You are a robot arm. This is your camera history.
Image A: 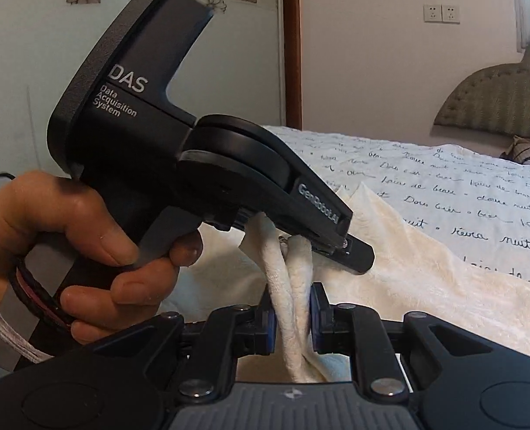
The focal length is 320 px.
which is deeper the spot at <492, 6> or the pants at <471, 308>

Between the spot at <492, 6> and the pants at <471, 308>, the more distant from the lens is the spot at <492, 6>.

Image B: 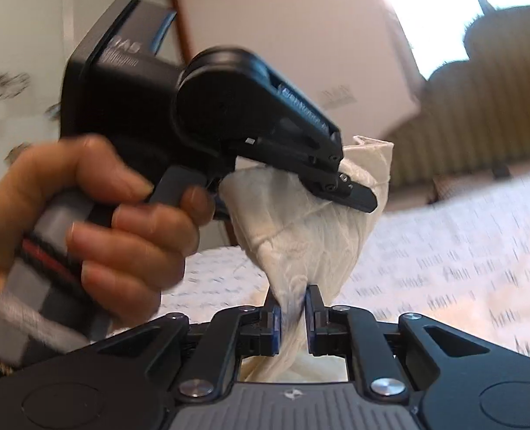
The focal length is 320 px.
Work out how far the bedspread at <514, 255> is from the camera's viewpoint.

Looking through the camera, the bedspread at <514, 255> is about 32.5cm away.

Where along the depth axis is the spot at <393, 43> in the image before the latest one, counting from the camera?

The picture puts the spot at <393, 43> in the image before the latest one at a depth of 135.4cm.

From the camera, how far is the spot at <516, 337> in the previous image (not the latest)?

The camera is separated from the spot at <516, 337> in the previous image (not the latest) by 15.4cm.

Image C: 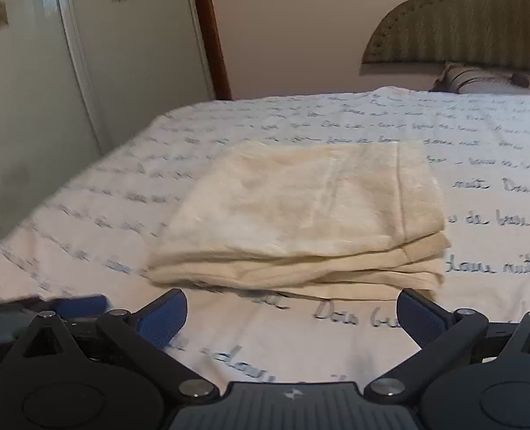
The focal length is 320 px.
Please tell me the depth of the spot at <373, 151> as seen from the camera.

The picture puts the spot at <373, 151> at a depth of 36.1cm.

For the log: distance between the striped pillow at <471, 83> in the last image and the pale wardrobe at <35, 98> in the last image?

From the striped pillow at <471, 83> in the last image to the pale wardrobe at <35, 98> in the last image it is 143.8cm.

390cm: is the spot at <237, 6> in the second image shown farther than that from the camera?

No.

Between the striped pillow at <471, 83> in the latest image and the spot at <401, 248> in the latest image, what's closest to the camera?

Between the spot at <401, 248> in the latest image and the striped pillow at <471, 83> in the latest image, the nearer to the camera turns out to be the spot at <401, 248> in the latest image.

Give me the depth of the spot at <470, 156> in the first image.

Seen from the camera, the spot at <470, 156> in the first image lies at a depth of 63.2cm.

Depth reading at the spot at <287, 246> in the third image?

The scene depth at the spot at <287, 246> in the third image is 26.2cm.

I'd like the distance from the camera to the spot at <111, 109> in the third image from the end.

From the lens, the spot at <111, 109> in the third image from the end is about 11.1cm away.

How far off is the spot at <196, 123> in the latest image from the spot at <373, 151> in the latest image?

The spot at <373, 151> in the latest image and the spot at <196, 123> in the latest image are 49.4cm apart.

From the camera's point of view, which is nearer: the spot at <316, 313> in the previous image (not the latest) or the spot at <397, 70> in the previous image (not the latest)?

Out of the spot at <316, 313> in the previous image (not the latest) and the spot at <397, 70> in the previous image (not the latest), closest to the camera is the spot at <316, 313> in the previous image (not the latest).

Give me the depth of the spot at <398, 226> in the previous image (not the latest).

The depth of the spot at <398, 226> in the previous image (not the latest) is 67.3cm.

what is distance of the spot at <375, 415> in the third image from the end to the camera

The spot at <375, 415> in the third image from the end appears at a camera distance of 4.8cm.

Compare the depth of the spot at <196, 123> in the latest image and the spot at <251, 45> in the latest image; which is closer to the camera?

In the depth comparison of the spot at <196, 123> in the latest image and the spot at <251, 45> in the latest image, the closer one is the spot at <196, 123> in the latest image.

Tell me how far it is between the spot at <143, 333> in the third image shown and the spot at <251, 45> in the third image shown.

Going straight from the spot at <143, 333> in the third image shown to the spot at <251, 45> in the third image shown covers 173.4cm.

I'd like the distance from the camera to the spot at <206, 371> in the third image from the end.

The distance between the camera and the spot at <206, 371> in the third image from the end comes out to 6.1cm.

